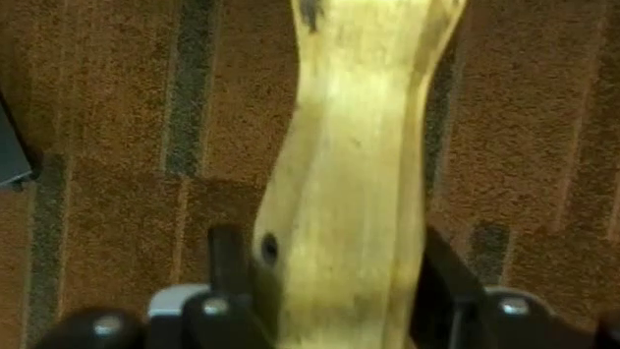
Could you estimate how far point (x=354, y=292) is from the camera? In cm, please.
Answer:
14.5 cm
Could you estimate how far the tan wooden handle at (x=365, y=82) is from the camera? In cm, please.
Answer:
14.3 cm
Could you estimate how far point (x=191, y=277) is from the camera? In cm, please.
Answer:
103.3 cm
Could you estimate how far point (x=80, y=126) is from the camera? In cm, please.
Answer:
100.3 cm
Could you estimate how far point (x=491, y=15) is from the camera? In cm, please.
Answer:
94.7 cm
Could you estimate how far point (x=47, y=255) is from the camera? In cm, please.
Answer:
104.0 cm
